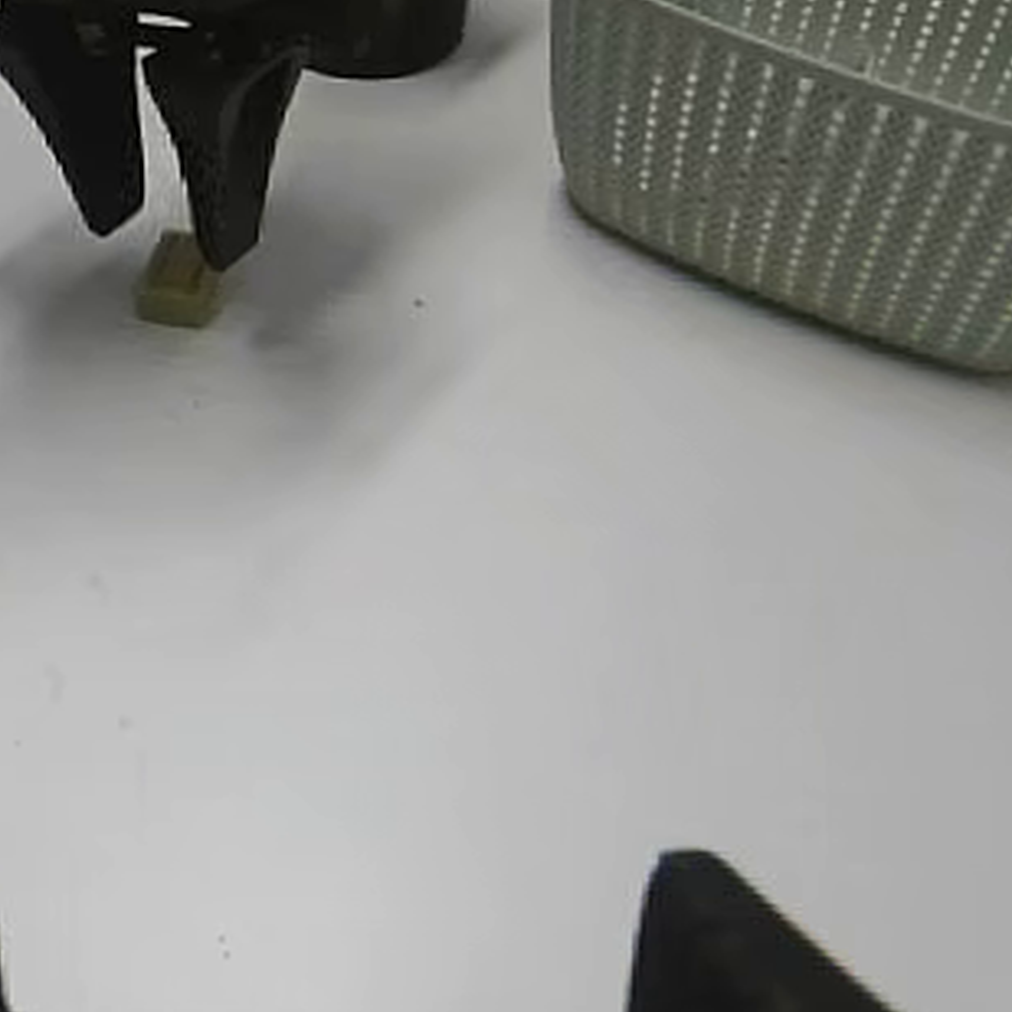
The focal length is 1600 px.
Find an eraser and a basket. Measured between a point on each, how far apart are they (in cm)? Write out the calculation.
Eraser: pixel (181, 280), depth ≈ 50.3 cm
Basket: pixel (921, 132), depth ≈ 44.2 cm
Gap across the image ≈ 21.0 cm
Depth gap = 50.3 - 44.2 = 6.1 cm
Distance = sqrt(gap across the image^2 + depth gap^2) = sqrt(21.0^2 + 6.1^2) = 21.9 cm
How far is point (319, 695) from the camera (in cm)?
42.0
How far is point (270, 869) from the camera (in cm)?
38.7
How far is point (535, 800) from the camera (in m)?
0.400
